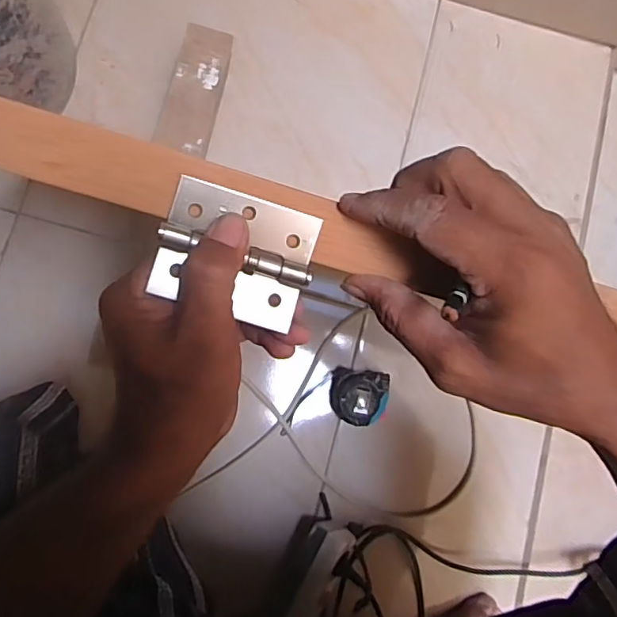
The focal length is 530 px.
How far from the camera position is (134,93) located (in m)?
0.714

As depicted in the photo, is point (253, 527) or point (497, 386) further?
point (253, 527)

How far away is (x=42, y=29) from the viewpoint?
1.860 feet

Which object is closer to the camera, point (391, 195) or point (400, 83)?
point (391, 195)

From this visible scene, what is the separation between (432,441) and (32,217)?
2.057ft

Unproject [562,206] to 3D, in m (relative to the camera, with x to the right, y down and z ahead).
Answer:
(0.372, -0.154, 0.799)

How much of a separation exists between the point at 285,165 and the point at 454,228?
1.815ft

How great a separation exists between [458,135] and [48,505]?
709 millimetres

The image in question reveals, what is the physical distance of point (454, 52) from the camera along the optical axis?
790mm

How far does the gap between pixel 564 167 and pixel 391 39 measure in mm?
319

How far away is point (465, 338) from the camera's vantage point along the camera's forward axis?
25.1cm

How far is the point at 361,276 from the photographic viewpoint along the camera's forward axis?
0.277 m

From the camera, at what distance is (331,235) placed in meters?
0.273

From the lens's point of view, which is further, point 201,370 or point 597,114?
point 597,114

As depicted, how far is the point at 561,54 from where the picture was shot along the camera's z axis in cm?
80.1

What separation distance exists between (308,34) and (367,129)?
0.553 ft

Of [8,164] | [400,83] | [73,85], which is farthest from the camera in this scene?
[400,83]

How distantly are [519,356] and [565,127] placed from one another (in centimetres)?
70.6

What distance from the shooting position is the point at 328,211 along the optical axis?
27.1 centimetres

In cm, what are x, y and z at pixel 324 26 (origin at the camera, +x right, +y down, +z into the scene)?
(2.4, -42.4, 75.9)

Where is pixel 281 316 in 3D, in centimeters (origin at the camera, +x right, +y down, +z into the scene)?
(-1.4, 0.3, 27.3)

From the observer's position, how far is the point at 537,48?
31.32 inches

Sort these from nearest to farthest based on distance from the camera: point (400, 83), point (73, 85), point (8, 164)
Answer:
1. point (8, 164)
2. point (73, 85)
3. point (400, 83)
